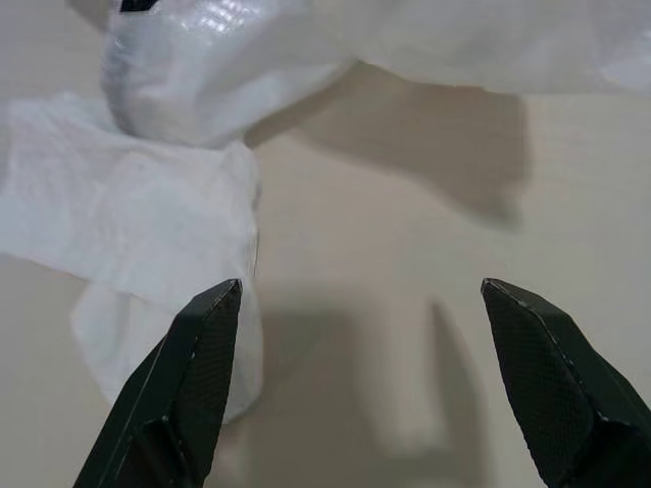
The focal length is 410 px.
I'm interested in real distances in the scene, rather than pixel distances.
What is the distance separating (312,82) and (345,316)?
103 mm

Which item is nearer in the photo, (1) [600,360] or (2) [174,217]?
(1) [600,360]

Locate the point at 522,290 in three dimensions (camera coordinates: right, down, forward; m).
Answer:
(0.046, 0.011, 0.097)

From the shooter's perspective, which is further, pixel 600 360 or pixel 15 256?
pixel 15 256

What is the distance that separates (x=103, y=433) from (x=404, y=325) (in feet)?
0.376

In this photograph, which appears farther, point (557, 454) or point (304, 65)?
point (304, 65)

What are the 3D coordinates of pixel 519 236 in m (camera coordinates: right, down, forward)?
(0.082, -0.003, 0.174)

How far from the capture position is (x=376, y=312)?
16.1cm

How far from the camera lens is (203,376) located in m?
0.079

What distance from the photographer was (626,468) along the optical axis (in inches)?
2.53

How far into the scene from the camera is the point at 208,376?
0.265 feet

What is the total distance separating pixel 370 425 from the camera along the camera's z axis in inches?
5.62

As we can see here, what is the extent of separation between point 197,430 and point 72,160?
0.541 ft

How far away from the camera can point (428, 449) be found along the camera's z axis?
0.456ft

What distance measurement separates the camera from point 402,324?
0.159 meters

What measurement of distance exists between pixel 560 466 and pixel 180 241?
14.4 centimetres

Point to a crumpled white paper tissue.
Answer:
(131, 223)

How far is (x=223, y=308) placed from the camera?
95mm
